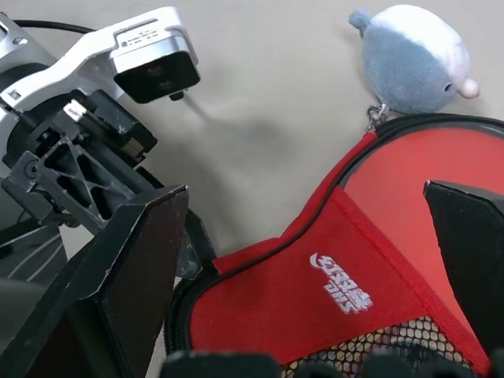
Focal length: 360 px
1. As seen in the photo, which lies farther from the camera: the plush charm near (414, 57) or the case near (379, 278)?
the plush charm
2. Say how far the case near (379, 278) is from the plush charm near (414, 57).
about 13cm
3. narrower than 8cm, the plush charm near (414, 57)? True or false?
true
